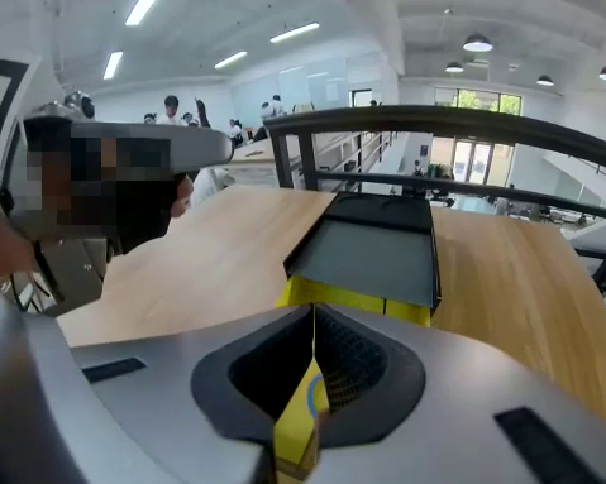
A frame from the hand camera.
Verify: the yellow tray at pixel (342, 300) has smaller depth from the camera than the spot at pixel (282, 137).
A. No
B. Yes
B.
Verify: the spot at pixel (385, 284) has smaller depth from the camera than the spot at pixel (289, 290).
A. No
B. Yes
B.
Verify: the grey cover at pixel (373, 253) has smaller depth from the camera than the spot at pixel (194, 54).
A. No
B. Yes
B.
